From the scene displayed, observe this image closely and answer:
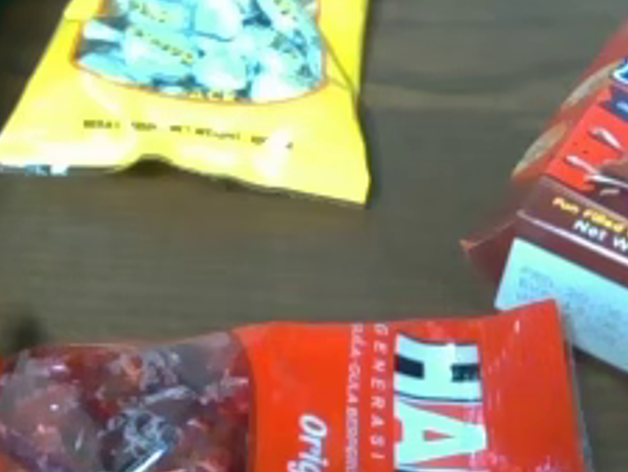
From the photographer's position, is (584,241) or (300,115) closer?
(584,241)

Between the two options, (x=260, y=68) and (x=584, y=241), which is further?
(x=260, y=68)

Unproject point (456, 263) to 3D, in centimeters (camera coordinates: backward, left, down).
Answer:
(-26.5, -4.1, 0.9)

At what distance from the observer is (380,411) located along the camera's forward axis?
0.204 m

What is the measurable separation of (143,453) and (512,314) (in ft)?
0.313

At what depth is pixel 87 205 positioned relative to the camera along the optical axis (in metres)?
0.275

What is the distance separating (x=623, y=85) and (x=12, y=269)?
0.591 feet

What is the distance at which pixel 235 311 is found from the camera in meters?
0.251

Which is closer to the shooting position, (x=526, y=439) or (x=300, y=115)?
(x=526, y=439)

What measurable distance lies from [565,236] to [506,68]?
11.9 centimetres

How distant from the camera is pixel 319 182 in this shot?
273 millimetres

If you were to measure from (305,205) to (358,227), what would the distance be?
0.018 m

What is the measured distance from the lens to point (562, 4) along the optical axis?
350 mm

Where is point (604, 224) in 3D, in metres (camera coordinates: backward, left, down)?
(-0.223, -0.071, -0.002)

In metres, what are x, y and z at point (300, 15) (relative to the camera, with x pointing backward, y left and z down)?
(-0.302, 0.004, -0.070)

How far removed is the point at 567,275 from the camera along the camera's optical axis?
8.82 inches

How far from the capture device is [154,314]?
25.0 cm

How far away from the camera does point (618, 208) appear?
22.7 centimetres

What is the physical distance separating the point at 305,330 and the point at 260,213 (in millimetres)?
69

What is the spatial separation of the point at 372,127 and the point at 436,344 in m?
0.103

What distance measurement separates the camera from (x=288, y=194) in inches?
11.04
